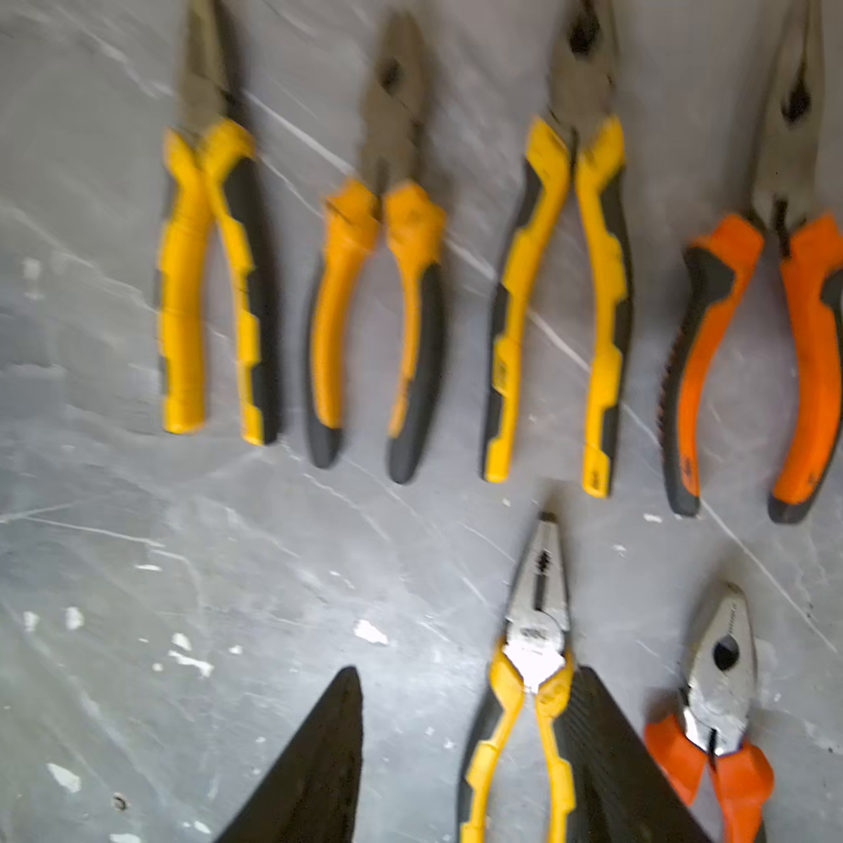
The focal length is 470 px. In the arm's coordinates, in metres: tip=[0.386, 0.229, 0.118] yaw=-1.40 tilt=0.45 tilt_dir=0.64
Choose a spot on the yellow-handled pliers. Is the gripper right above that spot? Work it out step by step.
Yellow-handled pliers: pixel (209, 145)
Where the gripper would land: (512, 537)
Offset right in the picture ≈ -0.122 m
Offset up in the picture ≈ 0.148 m
Picture right, in the arm's axes = (cos(yaw), sin(yaw)) = (cos(-1.40), sin(-1.40)) = (0.170, -0.985)
Picture up, in the arm's axes = (-sin(yaw), cos(yaw)) = (0.985, 0.170)
Move = offset right × picture right + offset up × picture up = -0.122 × (0.170, -0.985) + 0.148 × (0.985, 0.170) = (0.125, 0.145) m
New position = tip + move = (0.386, 0.229) + (0.125, 0.145) = (0.511, 0.374) m
Length of the move = √(0.125² + 0.145²) = 0.191 m
Lined up (within 0.02 m)? 0.191 ≥ 0.02, so no
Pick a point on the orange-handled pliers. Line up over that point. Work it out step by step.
Orange-handled pliers: pixel (701, 739)
Where the gripper would land: (512, 537)
Offset right in the picture ≈ 0.071 m
Offset up in the picture ≈ -0.062 m
Picture right, in the arm's axes = (cos(yaw), sin(yaw)) = (cos(-1.40), sin(-1.40)) = (0.170, -0.985)
Picture up, in the arm's axes = (-sin(yaw), cos(yaw)) = (0.985, 0.170)
Move = offset right × picture right + offset up × picture up = 0.071 × (0.170, -0.985) + (-0.062) × (0.985, 0.170) = (-0.049, -0.080) m
New position = tip + move = (0.386, 0.229) + (-0.049, -0.080) = (0.337, 0.149) m
Length of the move = √((-0.049)² + (-0.080)²) = 0.094 m
Lined up before the move (within 0.02 m)? 0.094 ≥ 0.02, so no
